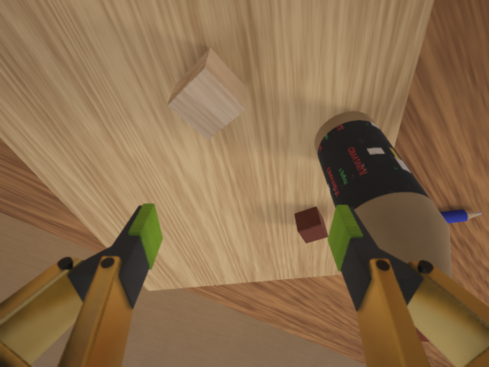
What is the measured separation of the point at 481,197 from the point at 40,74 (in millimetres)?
452

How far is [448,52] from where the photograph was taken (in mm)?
193

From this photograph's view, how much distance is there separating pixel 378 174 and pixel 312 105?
0.09 m

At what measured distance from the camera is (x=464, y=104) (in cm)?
22.1

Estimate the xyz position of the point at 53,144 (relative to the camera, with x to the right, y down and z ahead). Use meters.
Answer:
(-0.181, -0.036, 0.246)

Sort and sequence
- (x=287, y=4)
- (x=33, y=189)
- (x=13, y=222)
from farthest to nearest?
(x=13, y=222) > (x=33, y=189) > (x=287, y=4)

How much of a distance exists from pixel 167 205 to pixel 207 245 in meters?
0.09

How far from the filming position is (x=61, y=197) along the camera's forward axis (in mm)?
295

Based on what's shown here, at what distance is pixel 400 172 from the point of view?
0.546 ft

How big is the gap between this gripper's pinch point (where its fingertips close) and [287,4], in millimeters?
146

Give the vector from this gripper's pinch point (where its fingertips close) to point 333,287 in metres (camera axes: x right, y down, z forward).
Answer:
(0.154, 0.162, 0.327)

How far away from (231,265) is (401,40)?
33.9 cm

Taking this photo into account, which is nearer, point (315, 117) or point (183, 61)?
point (183, 61)

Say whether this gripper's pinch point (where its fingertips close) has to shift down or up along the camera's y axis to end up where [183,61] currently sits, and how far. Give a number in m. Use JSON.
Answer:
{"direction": "up", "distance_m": 0.111}

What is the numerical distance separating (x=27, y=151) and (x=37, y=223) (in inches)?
4.80

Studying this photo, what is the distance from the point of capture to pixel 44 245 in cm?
141.9

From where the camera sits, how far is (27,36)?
18.3 centimetres

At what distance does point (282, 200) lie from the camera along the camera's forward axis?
0.30m

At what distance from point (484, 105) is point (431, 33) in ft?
0.30

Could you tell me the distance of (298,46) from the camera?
188 mm

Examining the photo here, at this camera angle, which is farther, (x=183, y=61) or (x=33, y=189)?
(x=33, y=189)

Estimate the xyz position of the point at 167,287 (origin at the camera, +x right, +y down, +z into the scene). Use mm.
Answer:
(-134, 179, 451)

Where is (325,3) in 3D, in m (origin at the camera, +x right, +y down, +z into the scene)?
(0.053, -0.118, 0.171)

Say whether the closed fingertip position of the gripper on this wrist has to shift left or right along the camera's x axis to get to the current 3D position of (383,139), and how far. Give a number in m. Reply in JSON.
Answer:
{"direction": "right", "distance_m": 0.104}

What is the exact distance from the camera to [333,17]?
17.6 centimetres

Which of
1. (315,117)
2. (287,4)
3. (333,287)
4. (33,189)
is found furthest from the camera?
(333,287)

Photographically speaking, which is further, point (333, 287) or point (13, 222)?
point (13, 222)
